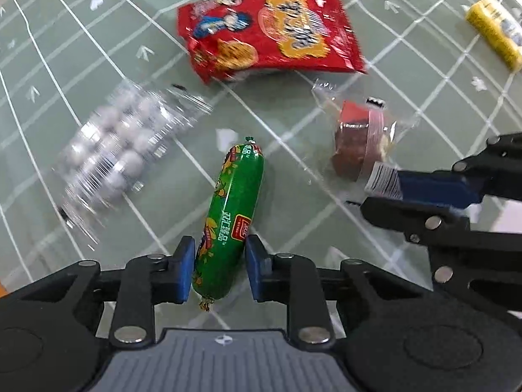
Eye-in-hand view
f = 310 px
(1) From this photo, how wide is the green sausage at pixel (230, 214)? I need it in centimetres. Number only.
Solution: 2.1
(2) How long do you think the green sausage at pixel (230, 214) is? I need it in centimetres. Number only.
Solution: 9.8
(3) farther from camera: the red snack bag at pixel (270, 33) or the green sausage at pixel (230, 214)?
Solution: red snack bag
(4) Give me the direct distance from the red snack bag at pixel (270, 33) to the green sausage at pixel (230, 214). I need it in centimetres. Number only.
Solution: 11.7
